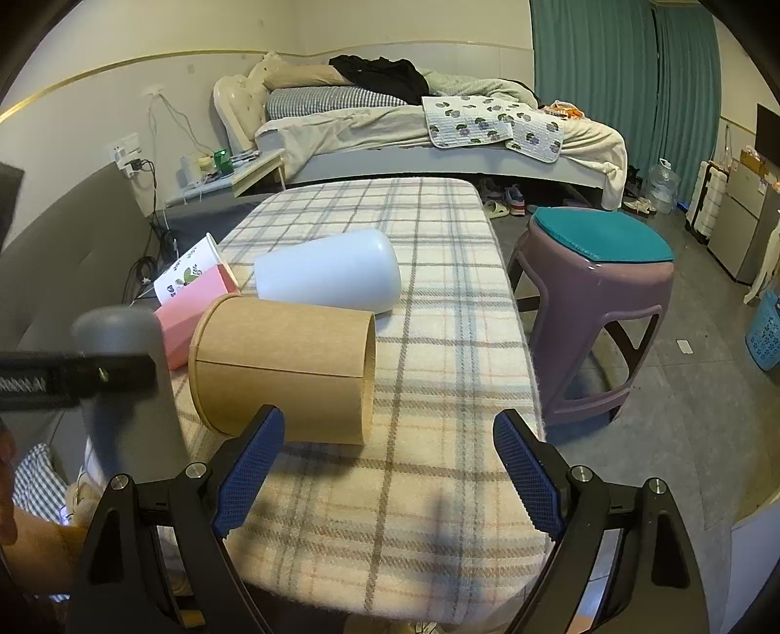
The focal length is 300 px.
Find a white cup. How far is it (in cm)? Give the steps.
Pixel: (329, 278)
Edges: (255, 288), (399, 267)
Size in pixels = √((399 - 255)² + (288 - 267)²) = 146 px
Actual size ≈ 10.2 cm
Depth = focal length × actual size / size in pixels = 300 × 10.2 / 146 = 21.0 cm
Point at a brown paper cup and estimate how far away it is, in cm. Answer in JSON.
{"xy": [285, 368], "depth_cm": 12.6}
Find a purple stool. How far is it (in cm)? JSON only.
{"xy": [595, 312], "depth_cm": 39.4}
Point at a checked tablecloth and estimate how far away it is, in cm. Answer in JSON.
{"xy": [429, 312], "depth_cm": 24.7}
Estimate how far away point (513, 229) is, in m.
1.357
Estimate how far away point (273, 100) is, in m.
1.273
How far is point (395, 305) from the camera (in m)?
0.234
